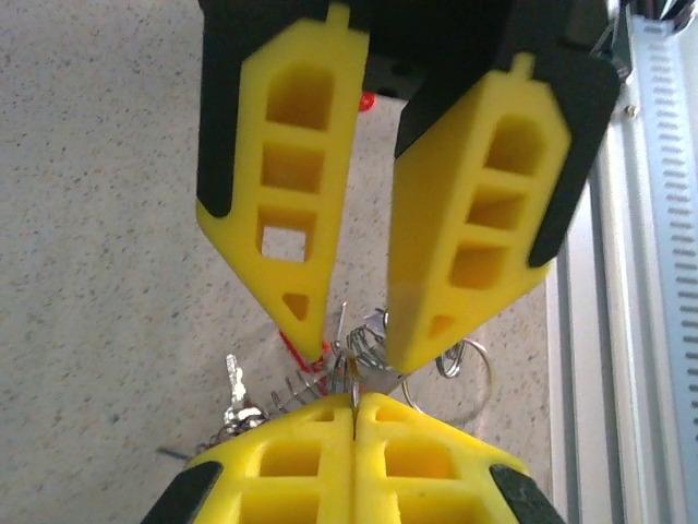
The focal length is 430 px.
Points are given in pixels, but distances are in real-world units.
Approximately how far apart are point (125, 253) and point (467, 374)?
0.248 metres

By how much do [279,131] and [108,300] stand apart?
26.4cm

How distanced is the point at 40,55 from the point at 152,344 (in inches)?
9.69

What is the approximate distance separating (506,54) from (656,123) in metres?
0.367

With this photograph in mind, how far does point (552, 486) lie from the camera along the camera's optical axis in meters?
0.272

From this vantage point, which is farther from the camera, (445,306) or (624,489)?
(624,489)

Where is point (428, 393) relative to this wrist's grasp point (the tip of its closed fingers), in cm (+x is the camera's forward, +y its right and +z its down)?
(18.8, 5.1, 5.3)

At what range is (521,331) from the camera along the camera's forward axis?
29.6 cm

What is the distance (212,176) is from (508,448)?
0.909 ft

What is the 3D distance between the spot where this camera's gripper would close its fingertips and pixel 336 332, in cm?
19.5

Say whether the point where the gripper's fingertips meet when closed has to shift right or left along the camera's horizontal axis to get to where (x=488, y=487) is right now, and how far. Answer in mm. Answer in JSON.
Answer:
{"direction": "right", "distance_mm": 18}

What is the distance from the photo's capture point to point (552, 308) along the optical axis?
30.2cm

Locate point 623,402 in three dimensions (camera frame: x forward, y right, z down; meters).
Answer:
(0.288, 0.188, 0.096)

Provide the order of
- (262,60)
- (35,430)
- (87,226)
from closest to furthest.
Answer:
(262,60) < (35,430) < (87,226)

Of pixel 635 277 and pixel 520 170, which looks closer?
pixel 520 170

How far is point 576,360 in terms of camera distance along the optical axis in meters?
0.293

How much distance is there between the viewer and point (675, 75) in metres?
0.362

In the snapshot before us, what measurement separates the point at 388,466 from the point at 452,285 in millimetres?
36

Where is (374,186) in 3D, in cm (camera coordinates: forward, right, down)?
(31.7, 1.9, -5.6)

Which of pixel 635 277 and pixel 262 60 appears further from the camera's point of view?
pixel 635 277

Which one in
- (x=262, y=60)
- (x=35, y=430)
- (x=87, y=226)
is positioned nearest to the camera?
(x=262, y=60)

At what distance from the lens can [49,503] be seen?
0.820 ft

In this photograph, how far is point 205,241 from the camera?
29.7 centimetres

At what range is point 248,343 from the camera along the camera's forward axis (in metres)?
0.282

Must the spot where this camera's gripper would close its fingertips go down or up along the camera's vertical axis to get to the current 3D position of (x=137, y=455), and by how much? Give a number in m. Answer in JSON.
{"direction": "down", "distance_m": 0.086}

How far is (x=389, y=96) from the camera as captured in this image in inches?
5.00

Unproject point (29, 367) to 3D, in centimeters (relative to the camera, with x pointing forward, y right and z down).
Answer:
(26.8, -20.4, 6.8)
